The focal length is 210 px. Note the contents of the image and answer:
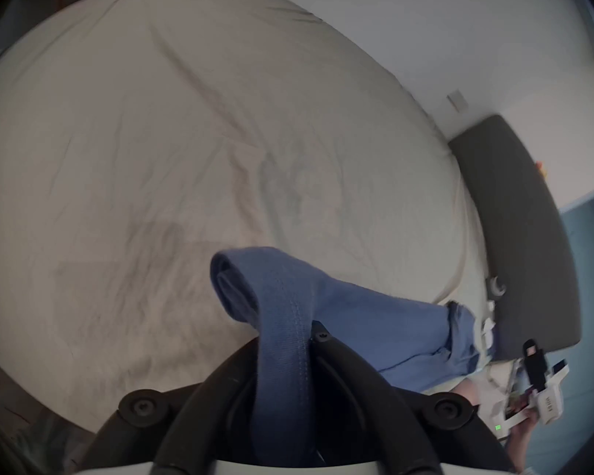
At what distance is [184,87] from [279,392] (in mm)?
314

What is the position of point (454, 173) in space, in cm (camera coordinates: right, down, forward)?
(83.2, -33.4, 87.1)

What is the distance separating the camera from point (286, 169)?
0.810 ft

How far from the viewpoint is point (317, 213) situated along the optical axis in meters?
0.254

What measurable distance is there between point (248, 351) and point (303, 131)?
0.293m

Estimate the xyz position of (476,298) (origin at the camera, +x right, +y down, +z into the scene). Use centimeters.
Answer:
(66.0, 23.1, 56.6)

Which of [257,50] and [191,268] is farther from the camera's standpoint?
[257,50]

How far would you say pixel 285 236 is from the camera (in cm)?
22.1

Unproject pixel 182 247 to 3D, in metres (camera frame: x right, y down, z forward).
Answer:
(-0.098, 0.009, 0.164)

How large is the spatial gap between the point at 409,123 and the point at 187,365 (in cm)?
91.7

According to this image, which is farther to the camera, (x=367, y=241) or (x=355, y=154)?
(x=355, y=154)

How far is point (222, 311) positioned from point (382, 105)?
0.696 metres

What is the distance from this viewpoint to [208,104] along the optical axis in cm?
21.0

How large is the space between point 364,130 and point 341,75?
0.225 meters

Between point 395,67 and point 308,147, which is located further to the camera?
point 395,67

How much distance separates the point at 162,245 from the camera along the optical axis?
0.154 metres

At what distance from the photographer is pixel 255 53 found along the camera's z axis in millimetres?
293

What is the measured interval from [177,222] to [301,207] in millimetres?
137

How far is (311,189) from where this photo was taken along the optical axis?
0.853 feet

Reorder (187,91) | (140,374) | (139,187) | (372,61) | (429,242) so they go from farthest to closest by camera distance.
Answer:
(372,61) → (429,242) → (187,91) → (139,187) → (140,374)

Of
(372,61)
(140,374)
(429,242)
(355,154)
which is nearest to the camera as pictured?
(140,374)

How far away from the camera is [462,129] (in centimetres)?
108.0

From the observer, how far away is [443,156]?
33.63 inches
